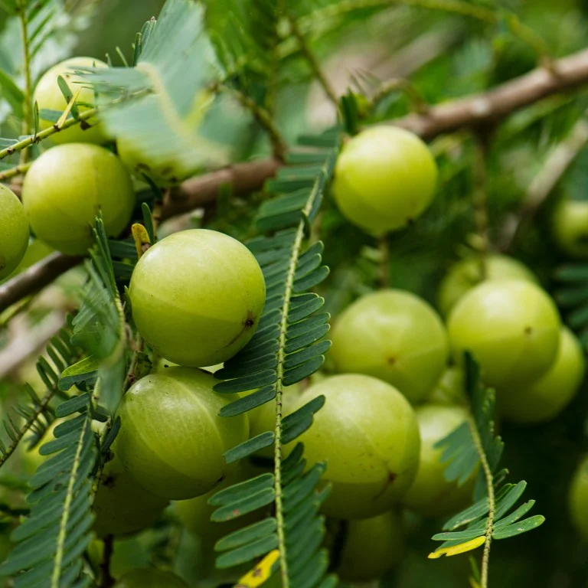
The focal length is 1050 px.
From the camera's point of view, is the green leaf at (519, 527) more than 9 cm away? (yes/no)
Yes
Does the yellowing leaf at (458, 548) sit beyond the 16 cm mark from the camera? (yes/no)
Yes
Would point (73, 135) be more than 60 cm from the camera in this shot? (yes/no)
No
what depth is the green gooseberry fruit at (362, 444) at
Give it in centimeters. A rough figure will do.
24 cm
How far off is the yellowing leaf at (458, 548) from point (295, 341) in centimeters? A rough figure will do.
5 cm
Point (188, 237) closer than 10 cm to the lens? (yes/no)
No
